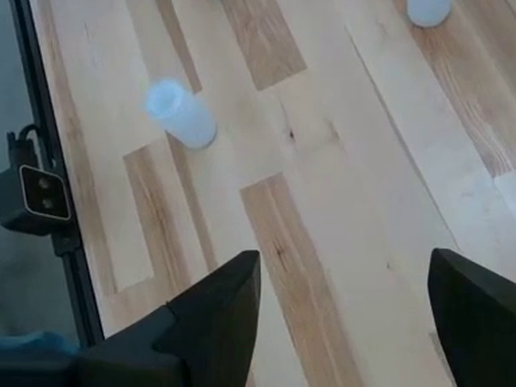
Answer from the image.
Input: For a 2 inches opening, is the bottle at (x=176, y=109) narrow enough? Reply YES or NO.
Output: YES
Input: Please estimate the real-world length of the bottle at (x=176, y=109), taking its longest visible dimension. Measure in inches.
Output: About 2.5 inches
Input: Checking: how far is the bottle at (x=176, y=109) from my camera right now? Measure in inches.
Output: About 12.3 inches
